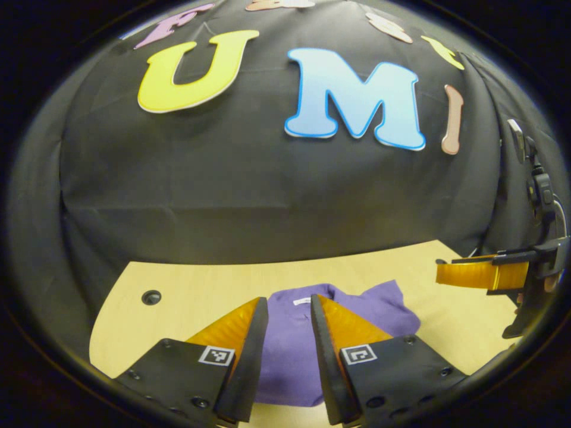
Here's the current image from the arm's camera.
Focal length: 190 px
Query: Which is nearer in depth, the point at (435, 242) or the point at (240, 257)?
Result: point at (240, 257)
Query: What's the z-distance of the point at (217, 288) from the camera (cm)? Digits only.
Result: 40.0
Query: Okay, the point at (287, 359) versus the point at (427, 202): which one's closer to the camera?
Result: point at (287, 359)
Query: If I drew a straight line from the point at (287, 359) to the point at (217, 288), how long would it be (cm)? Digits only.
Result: 25.4
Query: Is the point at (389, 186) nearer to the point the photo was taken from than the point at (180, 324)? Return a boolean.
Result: false
